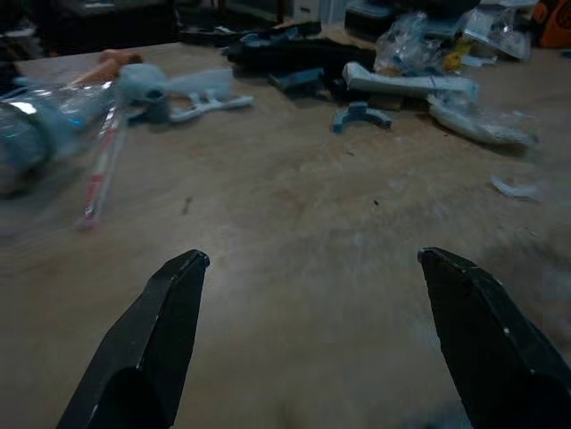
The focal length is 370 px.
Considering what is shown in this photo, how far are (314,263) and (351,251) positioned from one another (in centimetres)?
3.0

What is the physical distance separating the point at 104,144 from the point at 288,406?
0.33m

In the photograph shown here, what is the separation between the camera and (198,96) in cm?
45.6

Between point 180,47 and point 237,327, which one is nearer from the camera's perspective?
point 237,327

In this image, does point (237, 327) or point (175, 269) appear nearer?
point (175, 269)

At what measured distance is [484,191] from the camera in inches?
12.63

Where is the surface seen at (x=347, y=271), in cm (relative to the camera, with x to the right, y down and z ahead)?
(3.9, 4.0, 25.1)

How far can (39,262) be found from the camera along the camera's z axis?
10.11 inches

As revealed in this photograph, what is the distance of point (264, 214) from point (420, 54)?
0.37 meters

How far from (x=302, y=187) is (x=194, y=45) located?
45.4 cm

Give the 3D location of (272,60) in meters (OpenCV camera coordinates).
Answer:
(-0.026, -0.212, 0.505)

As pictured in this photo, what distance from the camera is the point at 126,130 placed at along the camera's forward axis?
405 mm

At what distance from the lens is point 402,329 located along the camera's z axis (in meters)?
0.22

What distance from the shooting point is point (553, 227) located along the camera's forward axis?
0.938 feet

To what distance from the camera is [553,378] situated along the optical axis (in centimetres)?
6.3

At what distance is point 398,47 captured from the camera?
1.654 feet

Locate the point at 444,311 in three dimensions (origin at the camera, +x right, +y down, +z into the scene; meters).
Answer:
(0.040, 0.026, 0.095)

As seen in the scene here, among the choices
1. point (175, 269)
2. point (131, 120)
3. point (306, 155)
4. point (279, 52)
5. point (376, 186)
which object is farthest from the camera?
point (279, 52)

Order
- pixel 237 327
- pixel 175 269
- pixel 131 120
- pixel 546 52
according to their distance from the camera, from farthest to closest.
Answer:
1. pixel 546 52
2. pixel 131 120
3. pixel 237 327
4. pixel 175 269

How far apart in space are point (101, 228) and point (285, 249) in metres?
0.15

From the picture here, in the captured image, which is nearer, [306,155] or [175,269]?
[175,269]

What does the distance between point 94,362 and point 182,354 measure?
0.02m

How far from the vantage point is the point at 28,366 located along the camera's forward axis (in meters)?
0.20
